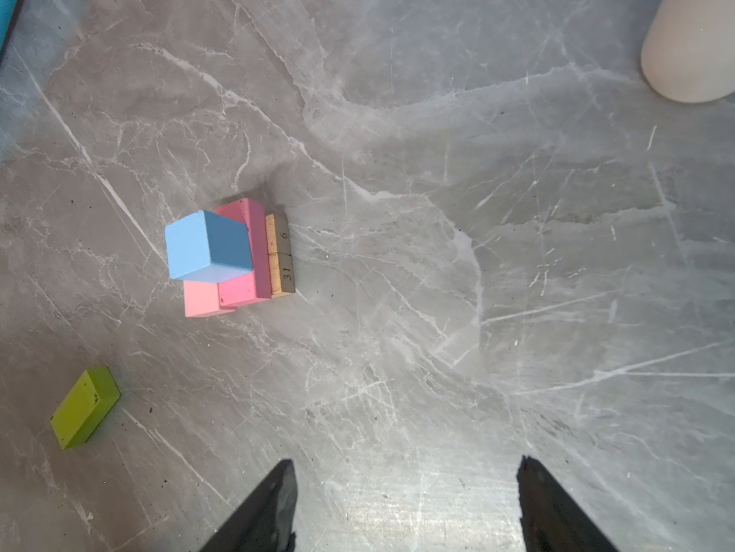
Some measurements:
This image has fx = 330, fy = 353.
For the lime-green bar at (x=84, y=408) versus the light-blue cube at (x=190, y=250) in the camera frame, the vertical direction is down.
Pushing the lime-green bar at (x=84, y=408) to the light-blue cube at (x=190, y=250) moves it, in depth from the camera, closer
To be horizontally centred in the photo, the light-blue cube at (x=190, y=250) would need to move right.
